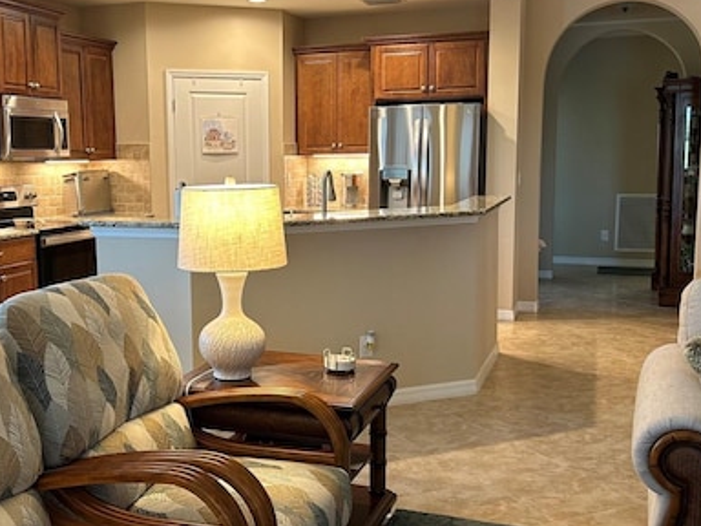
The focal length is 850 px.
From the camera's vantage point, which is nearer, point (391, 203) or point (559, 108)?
point (391, 203)

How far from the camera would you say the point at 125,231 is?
3.89 m

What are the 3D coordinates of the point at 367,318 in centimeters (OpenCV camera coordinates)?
(9, 29, 443)

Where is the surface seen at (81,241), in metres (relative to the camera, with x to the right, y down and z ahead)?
(-1.92, -0.15, 5.90)

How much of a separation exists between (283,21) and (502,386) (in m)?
4.04

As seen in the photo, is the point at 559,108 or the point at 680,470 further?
the point at 559,108

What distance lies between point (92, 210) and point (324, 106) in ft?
7.54

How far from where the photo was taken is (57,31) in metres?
6.06

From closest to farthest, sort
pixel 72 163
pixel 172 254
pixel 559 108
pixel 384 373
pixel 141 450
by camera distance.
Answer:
pixel 141 450, pixel 384 373, pixel 172 254, pixel 72 163, pixel 559 108

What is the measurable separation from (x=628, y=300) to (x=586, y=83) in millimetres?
3012

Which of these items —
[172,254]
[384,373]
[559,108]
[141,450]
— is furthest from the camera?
[559,108]

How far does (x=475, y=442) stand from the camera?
407cm

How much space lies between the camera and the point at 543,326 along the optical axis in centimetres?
680

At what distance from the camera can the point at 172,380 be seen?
2521 mm

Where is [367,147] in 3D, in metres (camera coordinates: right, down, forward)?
(0.15, -1.03, 7.62)

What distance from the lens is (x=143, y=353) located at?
2.38 m

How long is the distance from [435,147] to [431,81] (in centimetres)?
76

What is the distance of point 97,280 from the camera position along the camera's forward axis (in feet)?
7.86

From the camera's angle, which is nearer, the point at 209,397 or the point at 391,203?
the point at 209,397

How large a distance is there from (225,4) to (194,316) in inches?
154

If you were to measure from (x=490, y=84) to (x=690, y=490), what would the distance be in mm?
4944

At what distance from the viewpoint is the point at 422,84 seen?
721cm

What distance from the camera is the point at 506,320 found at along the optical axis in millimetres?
6922
